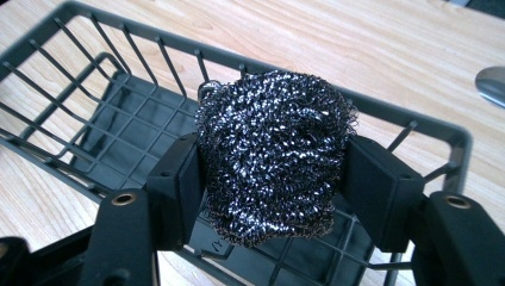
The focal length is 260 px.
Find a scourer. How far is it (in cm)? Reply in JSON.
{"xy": [275, 118], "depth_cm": 7.8}
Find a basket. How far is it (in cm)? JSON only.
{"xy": [119, 98], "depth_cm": 20.6}
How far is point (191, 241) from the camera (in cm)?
17.5
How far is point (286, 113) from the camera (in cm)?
7.9
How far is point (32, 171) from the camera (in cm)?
22.8
